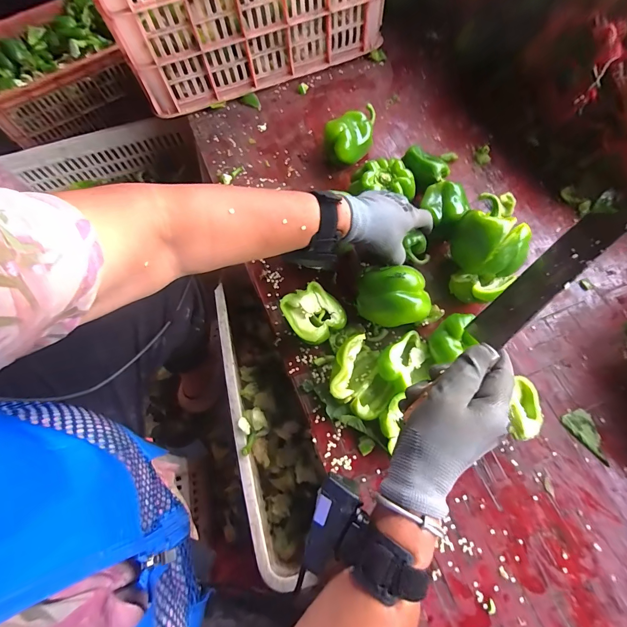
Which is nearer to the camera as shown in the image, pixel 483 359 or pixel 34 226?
pixel 34 226

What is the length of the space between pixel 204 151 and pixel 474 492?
70.3 cm

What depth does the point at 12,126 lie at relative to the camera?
886 millimetres

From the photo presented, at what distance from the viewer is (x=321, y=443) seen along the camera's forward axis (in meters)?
0.428

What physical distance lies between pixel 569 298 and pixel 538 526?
0.992 feet

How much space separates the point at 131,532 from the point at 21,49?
134.2cm

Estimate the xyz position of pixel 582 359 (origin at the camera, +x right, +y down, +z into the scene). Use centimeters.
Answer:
(36.4, 6.2, 45.3)

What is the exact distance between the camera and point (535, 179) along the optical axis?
570 mm

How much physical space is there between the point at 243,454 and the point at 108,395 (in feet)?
0.652

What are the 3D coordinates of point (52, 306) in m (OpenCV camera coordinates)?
(-0.152, -0.004, 0.195)

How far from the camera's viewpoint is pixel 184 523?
0.337 meters

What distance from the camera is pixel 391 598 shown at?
0.747ft

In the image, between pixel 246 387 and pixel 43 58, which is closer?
pixel 246 387

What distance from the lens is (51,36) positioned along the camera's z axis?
90.1 centimetres

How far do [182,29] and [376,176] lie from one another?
39.9 centimetres

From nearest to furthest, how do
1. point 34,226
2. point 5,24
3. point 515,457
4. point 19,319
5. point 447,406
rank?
1. point 19,319
2. point 34,226
3. point 447,406
4. point 515,457
5. point 5,24

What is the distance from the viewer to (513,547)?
1.237ft

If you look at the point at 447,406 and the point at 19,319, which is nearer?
the point at 19,319

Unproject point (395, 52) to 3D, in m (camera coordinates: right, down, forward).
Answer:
(0.171, -0.543, 0.697)

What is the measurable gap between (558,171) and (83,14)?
1.258m

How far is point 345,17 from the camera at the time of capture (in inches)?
24.43

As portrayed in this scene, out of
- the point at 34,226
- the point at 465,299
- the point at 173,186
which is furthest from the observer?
the point at 465,299

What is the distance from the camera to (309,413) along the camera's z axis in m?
0.440
